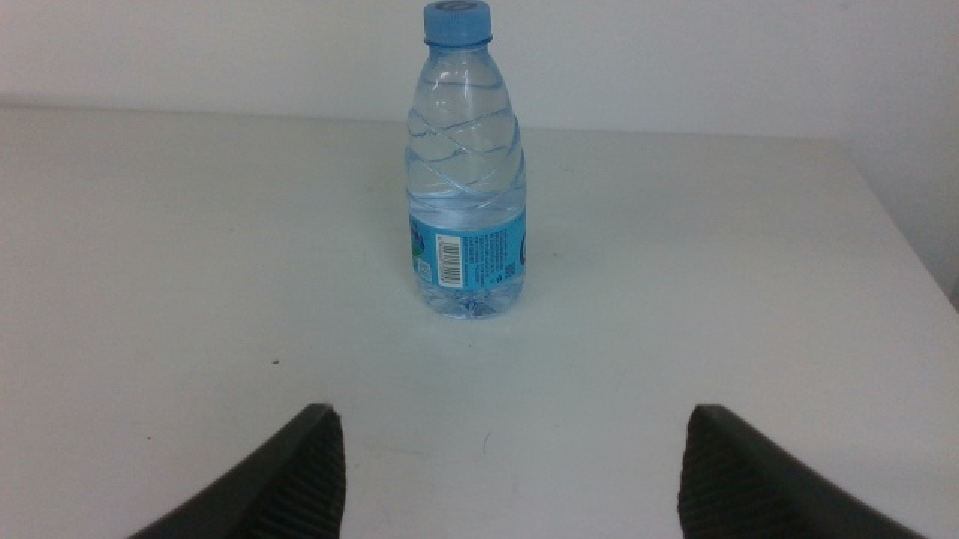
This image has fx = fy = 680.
forward reach from fingertips to the bottle = 23 cm
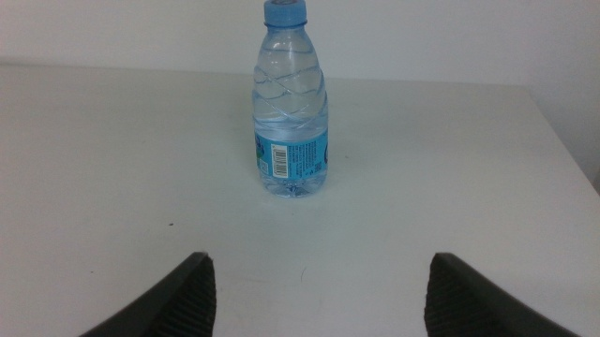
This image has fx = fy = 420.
forward reach from fingertips to the bottle = 23 cm
